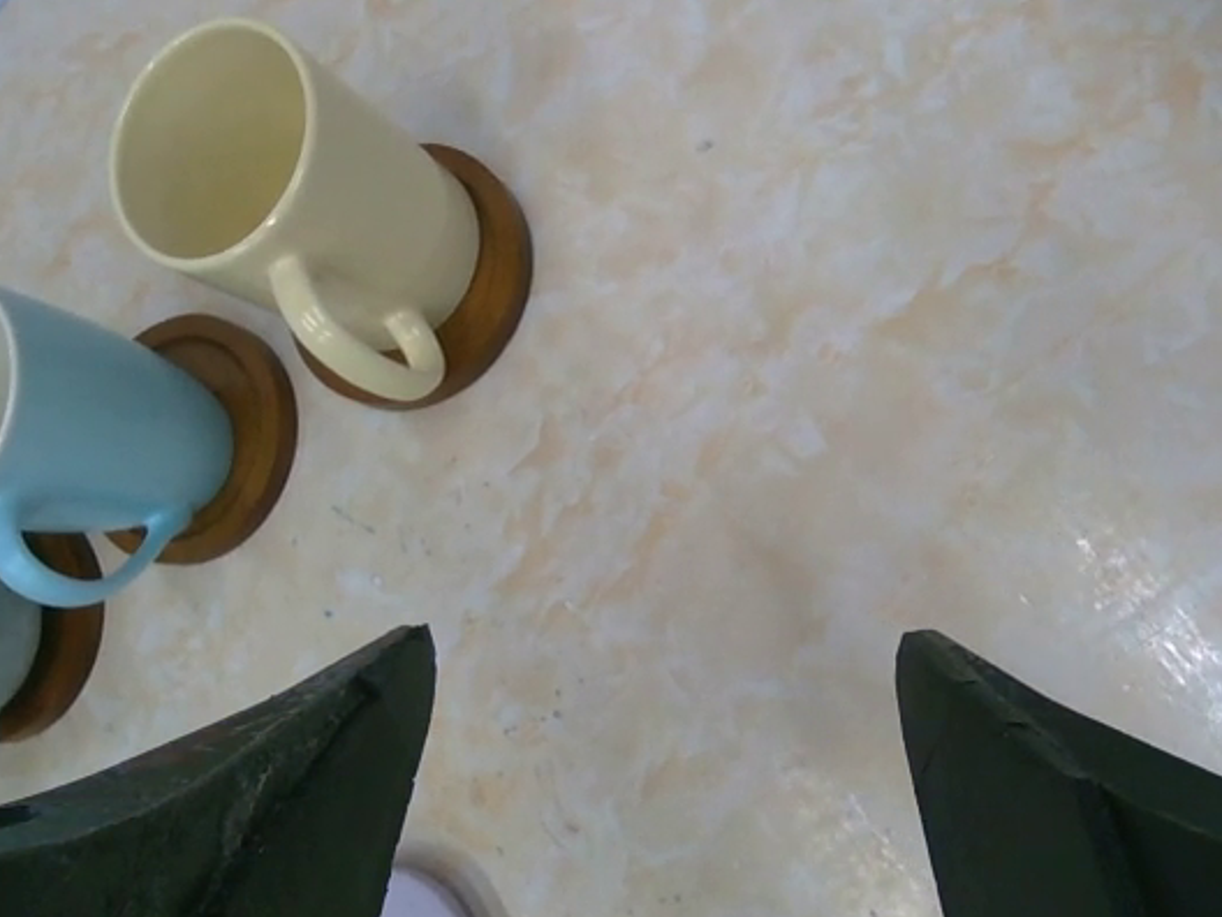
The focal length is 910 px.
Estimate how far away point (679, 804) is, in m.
0.311
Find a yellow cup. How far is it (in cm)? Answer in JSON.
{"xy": [262, 181], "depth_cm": 31.4}
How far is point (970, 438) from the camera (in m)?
0.298
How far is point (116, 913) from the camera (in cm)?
6.6
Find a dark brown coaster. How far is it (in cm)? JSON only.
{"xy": [232, 364], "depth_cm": 38.2}
